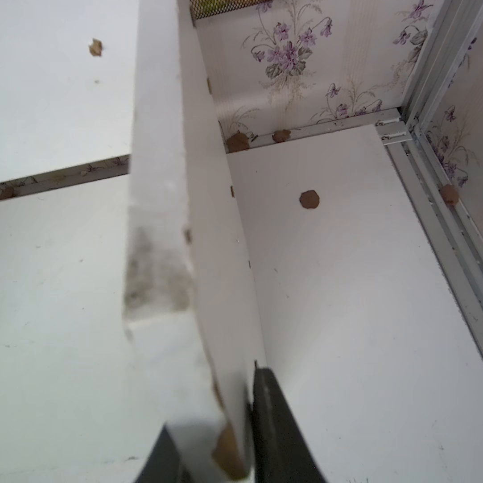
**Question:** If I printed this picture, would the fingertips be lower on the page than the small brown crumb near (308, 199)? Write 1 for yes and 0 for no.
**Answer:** 1

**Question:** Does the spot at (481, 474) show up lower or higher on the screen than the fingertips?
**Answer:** lower

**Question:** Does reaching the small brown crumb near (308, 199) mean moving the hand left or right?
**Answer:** right

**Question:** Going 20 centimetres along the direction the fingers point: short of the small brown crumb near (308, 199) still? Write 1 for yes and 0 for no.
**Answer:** 1

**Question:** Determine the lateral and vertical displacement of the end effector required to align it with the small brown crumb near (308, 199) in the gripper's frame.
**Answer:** right: 12.7 centimetres and down: 9.7 centimetres

